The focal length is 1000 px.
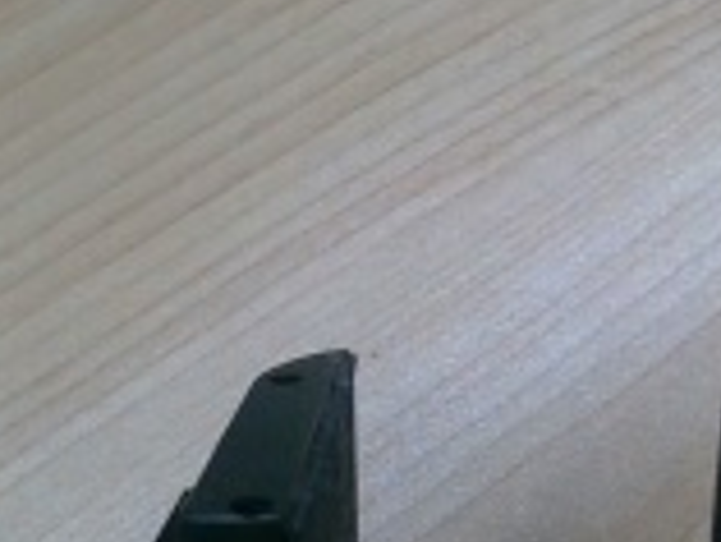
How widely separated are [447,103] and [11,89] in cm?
7.5

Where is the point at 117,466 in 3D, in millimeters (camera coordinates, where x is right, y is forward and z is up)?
(-33, 139, -27)

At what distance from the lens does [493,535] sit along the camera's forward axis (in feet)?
0.416

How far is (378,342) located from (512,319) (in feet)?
0.064

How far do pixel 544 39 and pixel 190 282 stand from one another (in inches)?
2.89

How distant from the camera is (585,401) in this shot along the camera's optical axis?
13.6 centimetres

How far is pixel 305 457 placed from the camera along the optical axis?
0.083 m

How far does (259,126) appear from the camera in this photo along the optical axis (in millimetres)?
171

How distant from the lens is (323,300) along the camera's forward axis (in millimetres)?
150

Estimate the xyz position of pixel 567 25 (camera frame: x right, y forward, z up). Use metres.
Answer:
(0.036, 0.176, 0.042)

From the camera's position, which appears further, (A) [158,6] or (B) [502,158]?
(A) [158,6]

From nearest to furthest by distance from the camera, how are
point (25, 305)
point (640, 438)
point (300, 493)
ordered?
point (300, 493) < point (640, 438) < point (25, 305)

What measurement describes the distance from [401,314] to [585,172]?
0.125 ft

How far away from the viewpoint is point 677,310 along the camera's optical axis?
14.2 centimetres

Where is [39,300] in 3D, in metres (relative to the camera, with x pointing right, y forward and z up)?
(-0.048, 0.156, -0.005)

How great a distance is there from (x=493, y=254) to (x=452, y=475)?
3.6cm

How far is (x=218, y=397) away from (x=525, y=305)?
1.82 inches

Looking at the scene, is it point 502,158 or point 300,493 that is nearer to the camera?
point 300,493

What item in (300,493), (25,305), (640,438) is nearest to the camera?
(300,493)

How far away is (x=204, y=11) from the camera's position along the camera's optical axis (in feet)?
0.614

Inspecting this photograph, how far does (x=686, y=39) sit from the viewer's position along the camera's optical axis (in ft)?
0.560

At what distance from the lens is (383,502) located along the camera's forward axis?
0.431 feet
